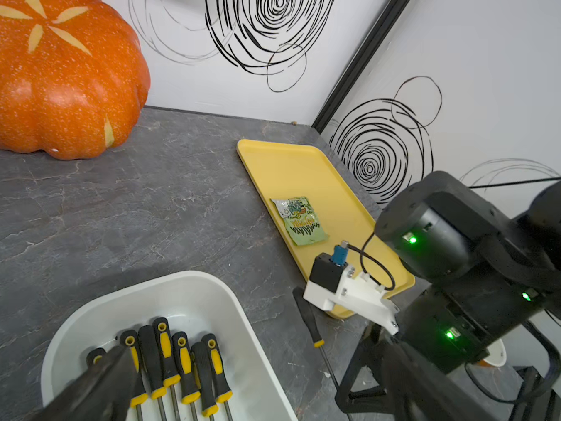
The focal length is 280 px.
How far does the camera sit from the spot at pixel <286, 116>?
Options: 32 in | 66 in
32 in
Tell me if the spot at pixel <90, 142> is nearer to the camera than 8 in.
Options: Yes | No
No
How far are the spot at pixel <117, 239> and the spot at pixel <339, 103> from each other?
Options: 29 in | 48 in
29 in
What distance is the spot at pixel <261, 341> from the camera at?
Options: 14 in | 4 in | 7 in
14 in
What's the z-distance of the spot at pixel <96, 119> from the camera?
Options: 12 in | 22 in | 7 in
12 in
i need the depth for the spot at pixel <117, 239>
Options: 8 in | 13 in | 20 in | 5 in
13 in
